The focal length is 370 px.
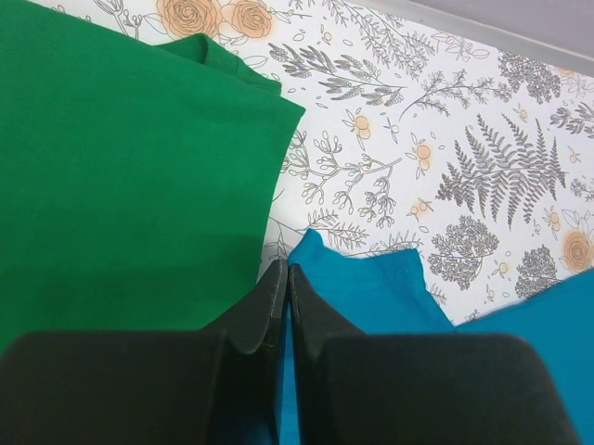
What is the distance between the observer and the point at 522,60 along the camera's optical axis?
13.15 inches

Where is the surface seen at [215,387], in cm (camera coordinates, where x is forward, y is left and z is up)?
(3.3, 0.7, -1.5)

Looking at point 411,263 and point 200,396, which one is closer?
point 200,396

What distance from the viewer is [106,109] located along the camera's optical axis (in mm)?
189

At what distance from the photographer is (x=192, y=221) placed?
0.203 m

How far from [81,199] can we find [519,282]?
13.18 inches

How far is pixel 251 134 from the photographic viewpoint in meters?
0.217

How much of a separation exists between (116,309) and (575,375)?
1.211ft

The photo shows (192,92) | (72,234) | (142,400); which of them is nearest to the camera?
(142,400)

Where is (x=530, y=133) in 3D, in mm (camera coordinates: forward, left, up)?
(330, -220, 84)

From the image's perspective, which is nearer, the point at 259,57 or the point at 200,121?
the point at 200,121

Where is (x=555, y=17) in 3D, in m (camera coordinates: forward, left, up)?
(0.333, -0.246, 0.193)

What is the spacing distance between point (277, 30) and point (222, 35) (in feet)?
0.132

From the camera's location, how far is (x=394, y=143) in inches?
10.88

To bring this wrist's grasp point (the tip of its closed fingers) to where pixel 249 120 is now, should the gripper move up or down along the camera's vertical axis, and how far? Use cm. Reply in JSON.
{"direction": "up", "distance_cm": 8.1}

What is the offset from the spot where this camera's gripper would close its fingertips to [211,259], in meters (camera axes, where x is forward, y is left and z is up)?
(0.057, 0.043, -0.001)

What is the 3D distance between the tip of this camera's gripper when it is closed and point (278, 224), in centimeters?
9.2

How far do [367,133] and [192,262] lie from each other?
0.516 ft

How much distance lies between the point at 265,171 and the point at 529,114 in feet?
0.881

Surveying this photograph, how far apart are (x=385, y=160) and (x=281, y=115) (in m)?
0.094

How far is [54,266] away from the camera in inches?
6.96

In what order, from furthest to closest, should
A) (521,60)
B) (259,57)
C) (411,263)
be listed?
(521,60), (411,263), (259,57)

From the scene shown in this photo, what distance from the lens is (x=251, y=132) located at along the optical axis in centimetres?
21.7

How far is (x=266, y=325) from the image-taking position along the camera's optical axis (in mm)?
83

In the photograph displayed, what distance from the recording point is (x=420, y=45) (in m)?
0.293

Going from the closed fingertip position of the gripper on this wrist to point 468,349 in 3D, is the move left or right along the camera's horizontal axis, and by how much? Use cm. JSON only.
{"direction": "right", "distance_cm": 1.7}

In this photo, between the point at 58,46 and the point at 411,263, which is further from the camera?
the point at 411,263
